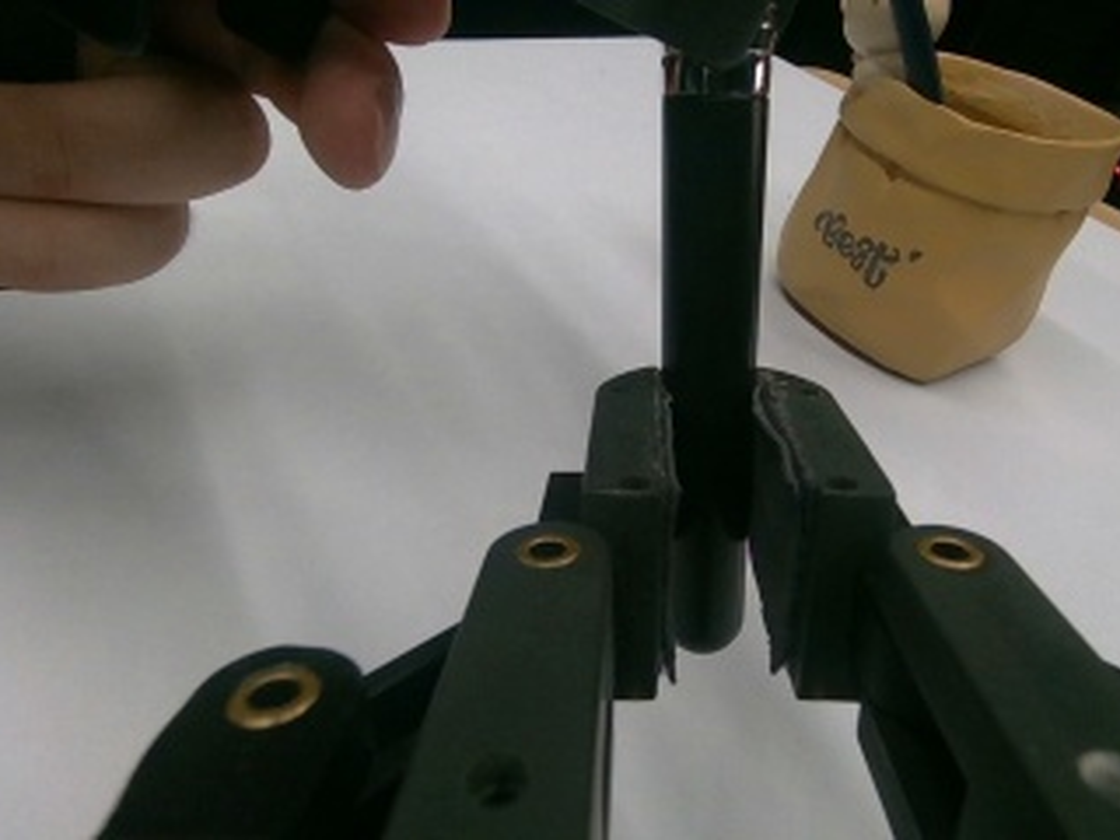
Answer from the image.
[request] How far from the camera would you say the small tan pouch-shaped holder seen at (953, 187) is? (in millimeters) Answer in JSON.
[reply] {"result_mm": 198}
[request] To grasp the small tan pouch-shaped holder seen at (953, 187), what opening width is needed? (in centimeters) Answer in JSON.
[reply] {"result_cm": 7.4}
